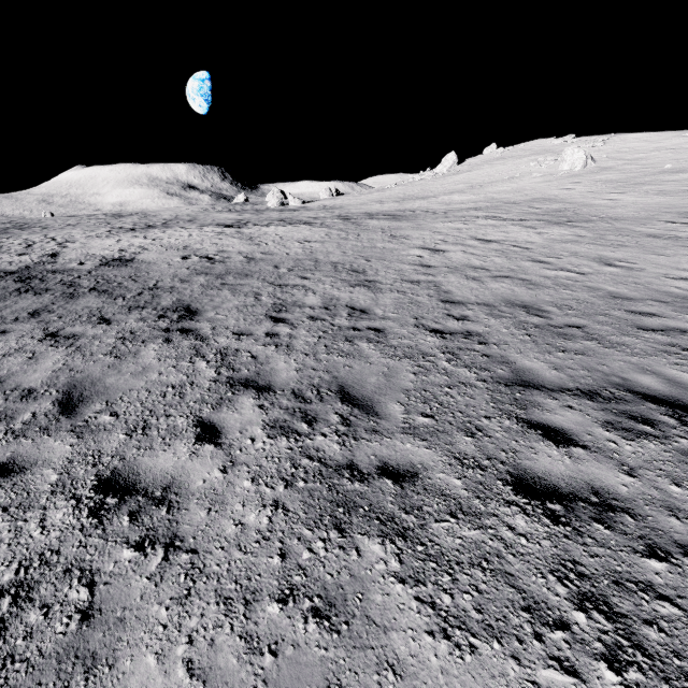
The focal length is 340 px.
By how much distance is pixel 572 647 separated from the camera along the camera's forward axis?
2148 millimetres

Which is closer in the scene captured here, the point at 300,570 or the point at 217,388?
the point at 300,570

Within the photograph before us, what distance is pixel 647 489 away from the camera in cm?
327

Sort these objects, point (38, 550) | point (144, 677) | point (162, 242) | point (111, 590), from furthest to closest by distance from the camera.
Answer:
point (162, 242) → point (38, 550) → point (111, 590) → point (144, 677)

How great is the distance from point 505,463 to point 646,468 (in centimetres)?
140

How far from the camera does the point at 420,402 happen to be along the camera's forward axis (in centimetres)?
470

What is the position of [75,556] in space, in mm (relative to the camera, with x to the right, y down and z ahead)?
(-2156, 1707, 2766)

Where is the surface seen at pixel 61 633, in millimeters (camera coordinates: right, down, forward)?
(-1863, 1913, 2271)

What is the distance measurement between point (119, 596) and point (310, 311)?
21.8 ft

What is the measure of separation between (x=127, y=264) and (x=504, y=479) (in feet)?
54.5

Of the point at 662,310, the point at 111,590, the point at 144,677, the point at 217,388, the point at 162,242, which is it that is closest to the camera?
the point at 144,677

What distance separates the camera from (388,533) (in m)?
2.90

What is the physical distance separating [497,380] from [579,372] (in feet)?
4.49

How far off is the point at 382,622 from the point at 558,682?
1040mm

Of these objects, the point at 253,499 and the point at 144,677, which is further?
the point at 253,499

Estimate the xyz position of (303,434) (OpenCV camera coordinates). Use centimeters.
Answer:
(-48, 109, 412)

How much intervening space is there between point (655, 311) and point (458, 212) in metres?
21.6

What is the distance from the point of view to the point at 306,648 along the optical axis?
2170mm

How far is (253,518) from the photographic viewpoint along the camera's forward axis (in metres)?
3.06

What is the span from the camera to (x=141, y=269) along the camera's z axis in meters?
14.0

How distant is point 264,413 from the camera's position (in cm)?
454

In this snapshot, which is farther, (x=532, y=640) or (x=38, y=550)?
(x=38, y=550)

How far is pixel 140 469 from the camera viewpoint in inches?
143
